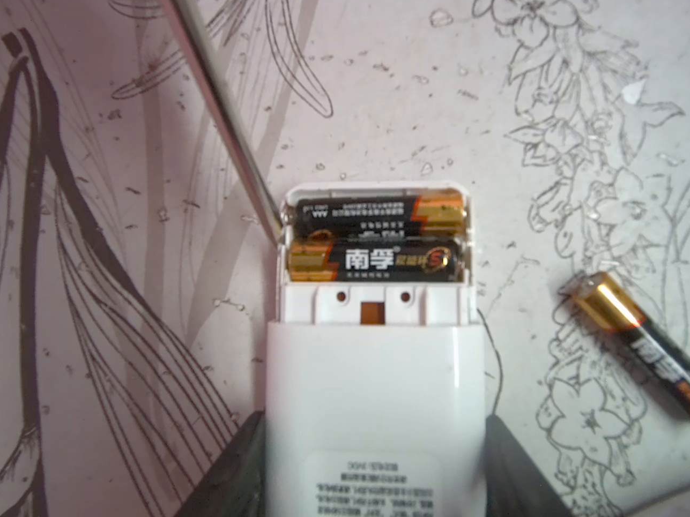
distance from camera to the point at (524, 311)?
0.097 metres
Estimate the camera's range to the point at (479, 506).
0.084 metres
Tell me how far into the scene the point at (632, 43) sits, measured from the camera.
0.092 metres
distance the point at (668, 261) and the point at (343, 233)
0.087 metres
Along the camera's optical axis, how much farther is the point at (125, 201) than the point at (343, 233)?
0.026 metres
